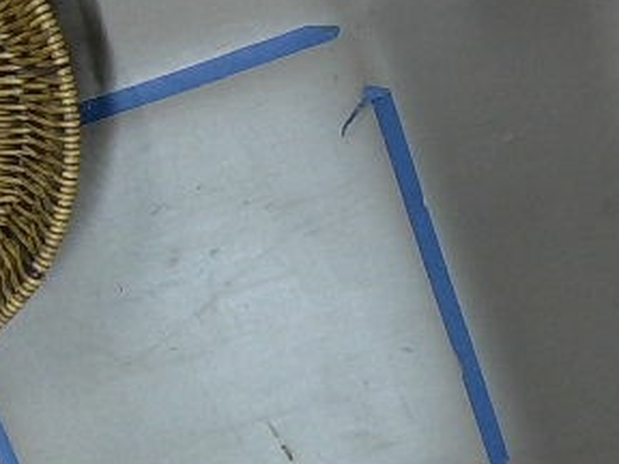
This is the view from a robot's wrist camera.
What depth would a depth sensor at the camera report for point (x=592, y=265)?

467 millimetres.

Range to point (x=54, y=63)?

426 millimetres.

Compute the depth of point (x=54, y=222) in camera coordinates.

442 millimetres.

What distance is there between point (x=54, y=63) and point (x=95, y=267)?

104 millimetres.

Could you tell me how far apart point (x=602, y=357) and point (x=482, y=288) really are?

69 millimetres.

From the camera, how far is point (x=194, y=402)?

494 millimetres.

